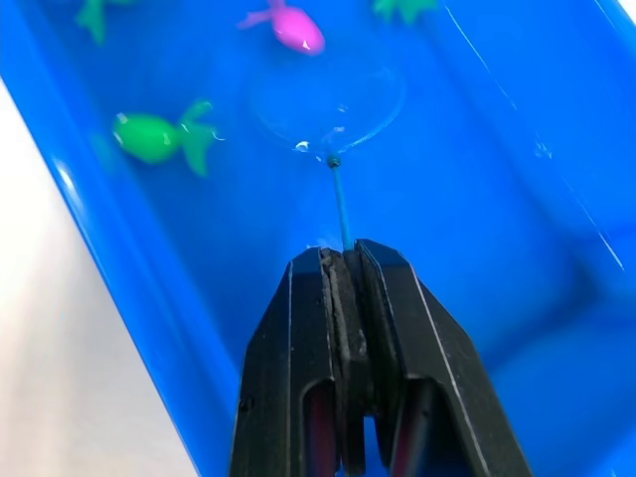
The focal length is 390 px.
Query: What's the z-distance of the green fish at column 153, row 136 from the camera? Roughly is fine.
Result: around 14 centimetres
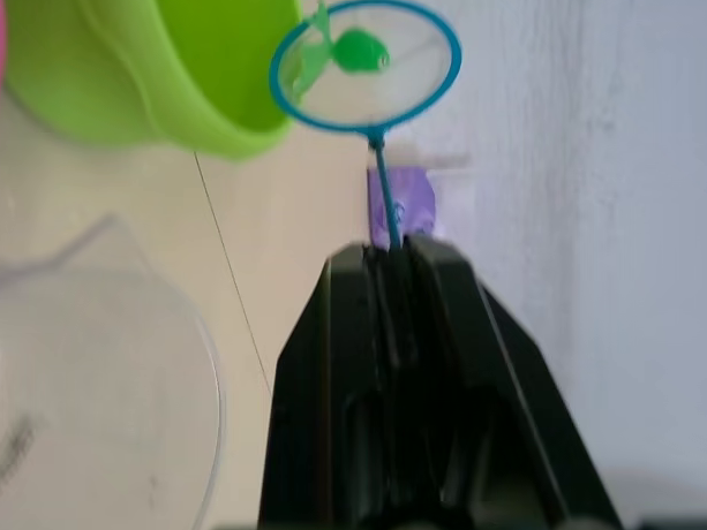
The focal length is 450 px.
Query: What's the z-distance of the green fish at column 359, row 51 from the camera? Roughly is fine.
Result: around 15 centimetres
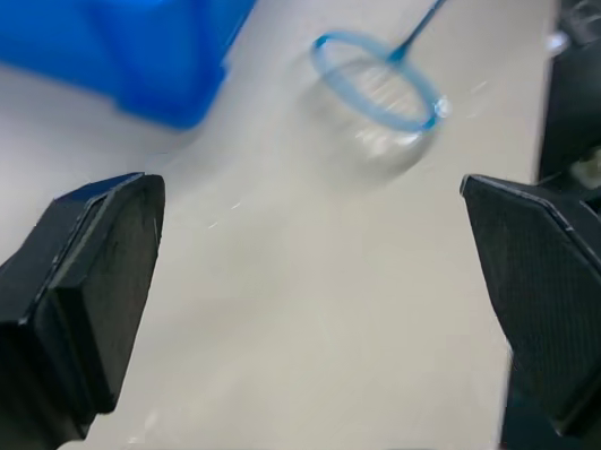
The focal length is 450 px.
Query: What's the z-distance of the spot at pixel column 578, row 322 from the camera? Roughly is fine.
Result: around 6 centimetres
